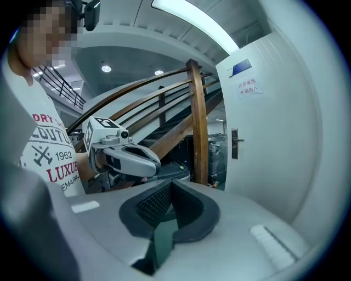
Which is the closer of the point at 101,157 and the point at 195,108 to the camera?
the point at 101,157

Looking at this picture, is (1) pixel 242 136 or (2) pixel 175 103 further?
(2) pixel 175 103

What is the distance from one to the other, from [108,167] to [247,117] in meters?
1.056

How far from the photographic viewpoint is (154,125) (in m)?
2.377

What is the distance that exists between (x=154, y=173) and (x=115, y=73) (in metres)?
2.767

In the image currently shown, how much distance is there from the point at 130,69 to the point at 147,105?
3.729ft

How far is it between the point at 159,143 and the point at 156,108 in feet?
5.797

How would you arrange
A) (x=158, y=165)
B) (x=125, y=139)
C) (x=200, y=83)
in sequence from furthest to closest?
(x=200, y=83)
(x=125, y=139)
(x=158, y=165)

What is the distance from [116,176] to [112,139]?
7.8cm

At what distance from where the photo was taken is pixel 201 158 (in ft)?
3.730

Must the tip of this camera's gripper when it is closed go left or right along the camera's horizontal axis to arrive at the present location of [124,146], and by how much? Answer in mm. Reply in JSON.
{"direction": "left", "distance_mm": 101}

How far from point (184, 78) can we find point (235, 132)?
3.171 m

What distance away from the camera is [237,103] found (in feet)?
2.420

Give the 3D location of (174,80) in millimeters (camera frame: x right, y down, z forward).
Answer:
(-18, -2174, 2708)

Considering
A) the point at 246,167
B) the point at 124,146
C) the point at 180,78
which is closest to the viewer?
the point at 124,146

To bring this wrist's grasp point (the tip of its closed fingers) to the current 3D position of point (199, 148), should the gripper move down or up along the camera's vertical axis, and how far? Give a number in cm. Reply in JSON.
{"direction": "down", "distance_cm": 7.6}

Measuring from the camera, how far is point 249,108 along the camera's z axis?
0.631 metres

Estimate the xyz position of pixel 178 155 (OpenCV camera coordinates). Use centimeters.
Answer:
(7.6, 32.6, 160.0)

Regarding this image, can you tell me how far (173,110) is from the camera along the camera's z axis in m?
2.582

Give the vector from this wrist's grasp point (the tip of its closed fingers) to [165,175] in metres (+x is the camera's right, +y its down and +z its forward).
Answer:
(-0.113, 0.356, 0.806)

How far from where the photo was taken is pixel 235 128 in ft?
2.656

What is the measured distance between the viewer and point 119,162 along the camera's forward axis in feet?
0.385

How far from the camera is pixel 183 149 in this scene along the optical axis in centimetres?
164.0

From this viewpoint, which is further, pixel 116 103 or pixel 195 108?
pixel 116 103

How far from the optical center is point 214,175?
1.519 meters

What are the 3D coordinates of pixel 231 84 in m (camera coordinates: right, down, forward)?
(0.656, -0.641, 0.747)

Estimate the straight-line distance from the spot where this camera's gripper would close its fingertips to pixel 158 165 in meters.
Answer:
0.032
